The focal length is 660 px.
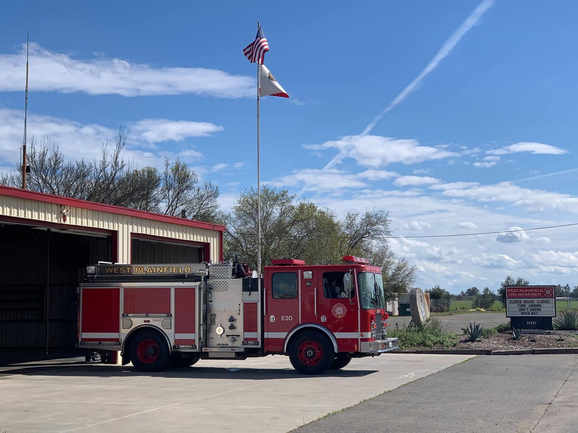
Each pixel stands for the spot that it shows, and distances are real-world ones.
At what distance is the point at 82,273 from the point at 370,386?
544 inches

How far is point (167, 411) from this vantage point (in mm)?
10367

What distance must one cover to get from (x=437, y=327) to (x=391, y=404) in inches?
567

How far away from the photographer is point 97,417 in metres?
10.1

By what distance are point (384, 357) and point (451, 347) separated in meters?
2.51

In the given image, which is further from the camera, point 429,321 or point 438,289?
point 438,289

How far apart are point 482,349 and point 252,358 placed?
7.27 metres

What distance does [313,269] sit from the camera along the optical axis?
51.7 ft

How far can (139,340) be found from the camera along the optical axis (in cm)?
1670

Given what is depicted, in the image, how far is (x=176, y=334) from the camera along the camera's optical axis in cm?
1636

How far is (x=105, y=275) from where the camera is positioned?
56.2 feet

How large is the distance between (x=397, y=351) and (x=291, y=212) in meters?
24.2

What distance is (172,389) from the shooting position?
1321 cm

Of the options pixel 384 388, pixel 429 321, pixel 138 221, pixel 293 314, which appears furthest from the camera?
pixel 429 321

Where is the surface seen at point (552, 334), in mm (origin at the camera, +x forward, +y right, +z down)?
(24578, 9766, 4382)

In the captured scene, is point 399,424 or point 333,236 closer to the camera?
point 399,424

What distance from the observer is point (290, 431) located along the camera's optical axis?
342 inches

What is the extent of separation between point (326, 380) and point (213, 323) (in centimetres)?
343

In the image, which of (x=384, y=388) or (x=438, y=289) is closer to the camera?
(x=384, y=388)

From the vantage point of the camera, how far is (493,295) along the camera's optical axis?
75.9 metres

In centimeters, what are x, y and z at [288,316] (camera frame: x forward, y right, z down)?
(1571, -1, 236)

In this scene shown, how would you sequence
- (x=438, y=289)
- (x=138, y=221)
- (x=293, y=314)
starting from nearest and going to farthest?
(x=293, y=314)
(x=138, y=221)
(x=438, y=289)

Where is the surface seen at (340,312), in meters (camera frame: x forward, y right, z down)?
(15.42, 1.19, 2.23)
